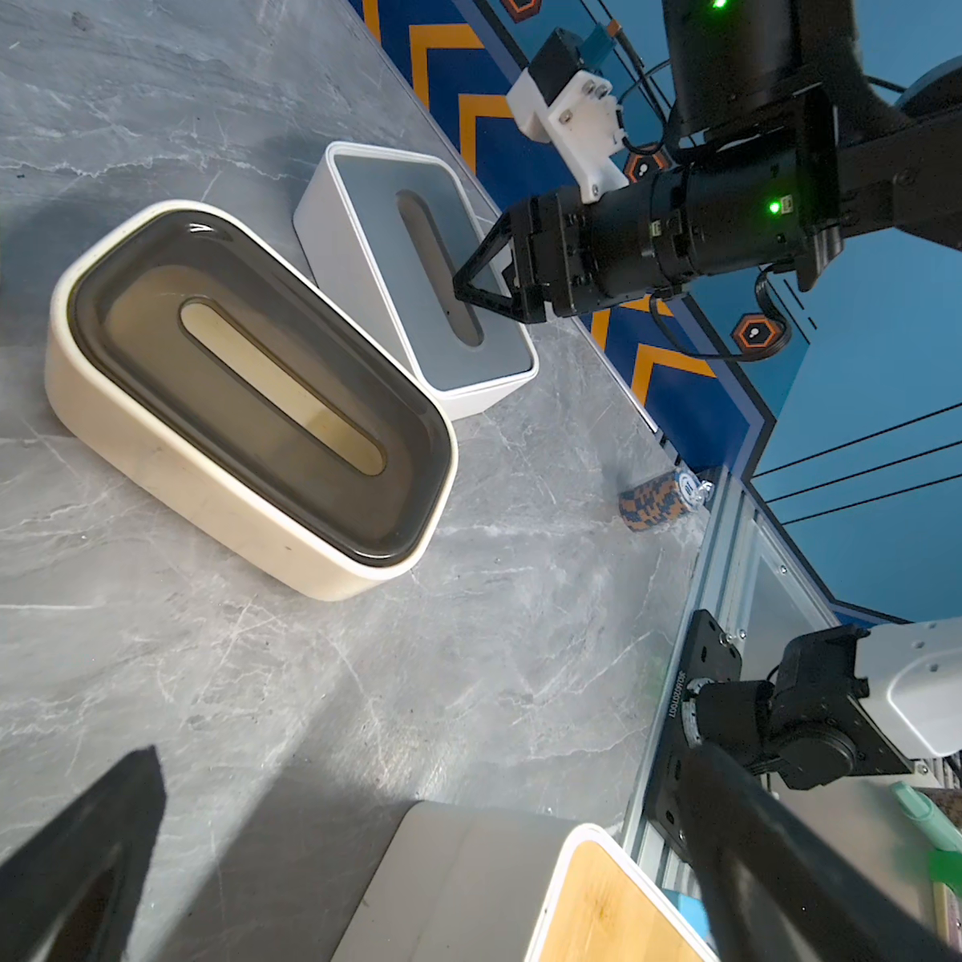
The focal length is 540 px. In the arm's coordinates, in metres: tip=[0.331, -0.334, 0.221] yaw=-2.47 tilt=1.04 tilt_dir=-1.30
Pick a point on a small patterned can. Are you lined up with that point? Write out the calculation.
Small patterned can: at (656, 506)
Spot straight below the gripper: (179, 761)
Error right in the picture ≈ 0.359 m
Error up in the picture ≈ 0.186 m
Picture right, in the arm's axes = (cos(yaw), sin(yaw)) = (cos(-2.47), sin(-2.47)) = (-0.783, -0.622)
Picture up, in the arm's axes = (-sin(yaw), cos(yaw)) = (0.622, -0.783)
Move = error right * picture right + error up * picture up = 0.359 * (-0.783, -0.622) + 0.186 * (0.622, -0.783) = (-0.165, -0.369) m
Target = tip + move = (0.331, -0.334) + (-0.165, -0.369) = (0.166, -0.703) m
Distance to move = sqrt((-0.165)^2 + (-0.369)^2) = 0.404 m
Lined up (within 0.02 m)? 0.404 >= 0.02, so no
